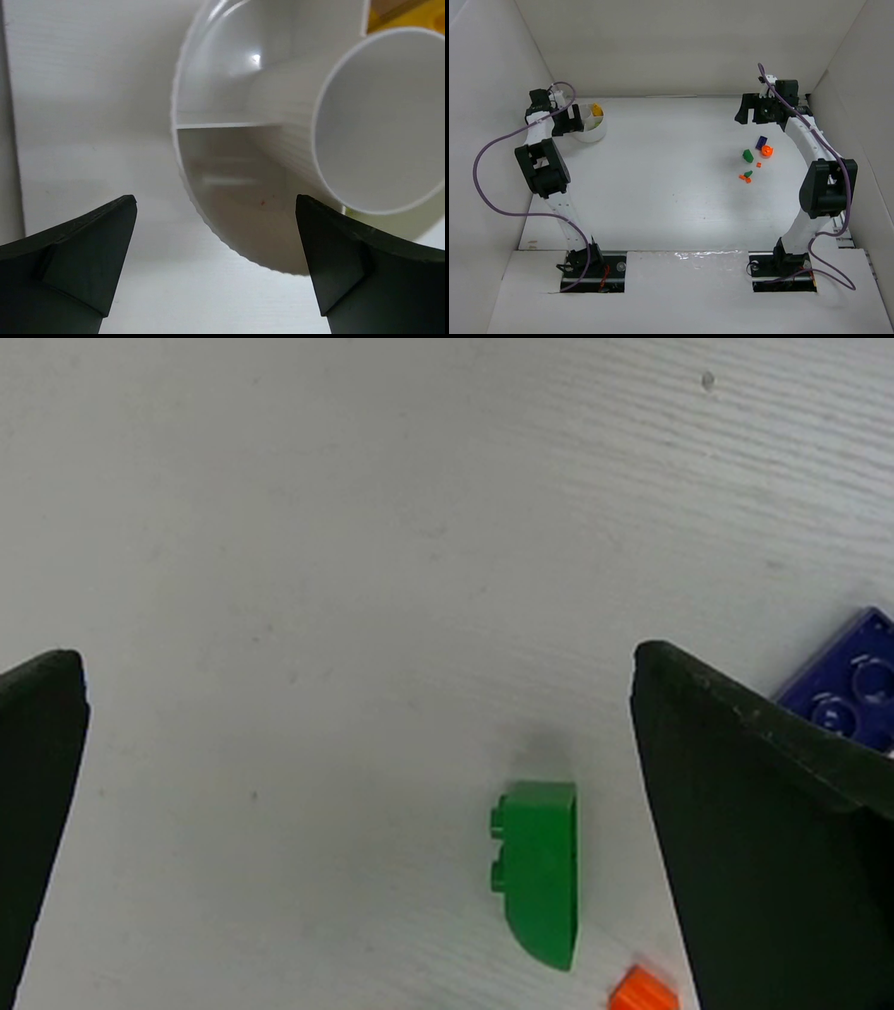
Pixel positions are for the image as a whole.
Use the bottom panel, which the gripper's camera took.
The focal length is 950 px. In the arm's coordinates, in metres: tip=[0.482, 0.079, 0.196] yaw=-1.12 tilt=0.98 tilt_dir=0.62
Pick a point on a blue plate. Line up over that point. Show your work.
Blue plate: at (863, 681)
Where the gripper would land: (502, 643)
Gap right in the image ≈ 0.105 m
Gap up in the image ≈ -0.012 m
Image right, in the arm's axes = (cos(yaw), sin(yaw)) = (cos(-1.12), sin(-1.12)) = (0.436, -0.900)
Image up, in the arm's axes = (-sin(yaw), cos(yaw)) = (0.900, 0.436)
Move = gap right · image right + gap up · image up = 0.105 · (0.436, -0.900) + (-0.012) · (0.900, 0.436) = (0.035, -0.100) m
Goal = tip + move = (0.482, 0.079) + (0.035, -0.100) = (0.517, -0.021) m
Length of the move = √(0.035² + (-0.100)²) = 0.106 m
Lined up before moving (within 0.02 m)? 0.106 ≥ 0.02, so no
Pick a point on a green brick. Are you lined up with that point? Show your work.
Green brick: at (537, 869)
Where the gripper would land: (502, 643)
Gap right in the image ≈ 0.012 m
Gap up in the image ≈ -0.066 m
Image right, in the arm's axes = (cos(yaw), sin(yaw)) = (cos(-1.12), sin(-1.12)) = (0.436, -0.900)
Image up, in the arm's axes = (-sin(yaw), cos(yaw)) = (0.900, 0.436)
Move = gap right · image right + gap up · image up = 0.012 · (0.436, -0.900) + (-0.066) · (0.900, 0.436) = (-0.054, -0.040) m
Goal = tip + move = (0.482, 0.079) + (-0.054, -0.040) = (0.428, 0.039) m
Length of the move = √((-0.054)² + (-0.040)²) = 0.067 m
Lined up (within 0.02 m)? 0.067 ≥ 0.02, so no
